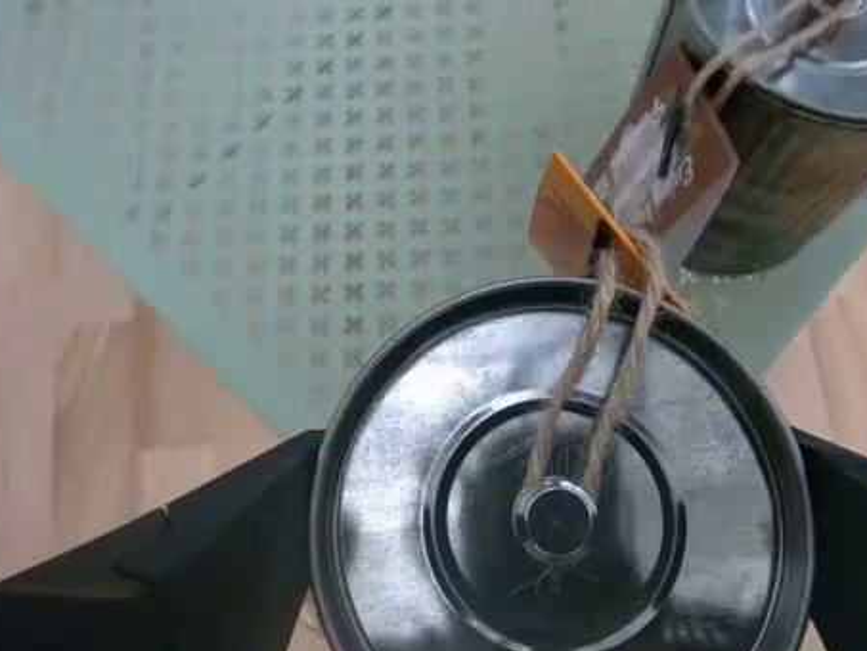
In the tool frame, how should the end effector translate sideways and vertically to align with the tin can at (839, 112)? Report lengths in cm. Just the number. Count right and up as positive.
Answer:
[6.2, 5.7]
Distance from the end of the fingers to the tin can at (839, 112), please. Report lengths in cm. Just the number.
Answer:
9.4
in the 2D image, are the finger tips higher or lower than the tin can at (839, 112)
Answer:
lower
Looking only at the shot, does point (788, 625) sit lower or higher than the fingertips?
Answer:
lower
